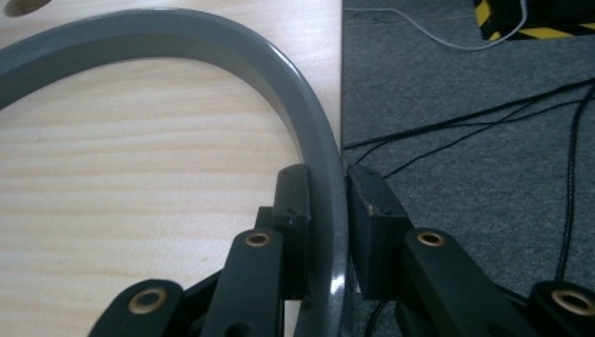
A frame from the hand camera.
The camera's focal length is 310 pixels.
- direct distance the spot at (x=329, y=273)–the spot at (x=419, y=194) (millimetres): 762
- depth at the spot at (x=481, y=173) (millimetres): 777
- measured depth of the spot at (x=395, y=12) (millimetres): 1118
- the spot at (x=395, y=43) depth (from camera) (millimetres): 1041
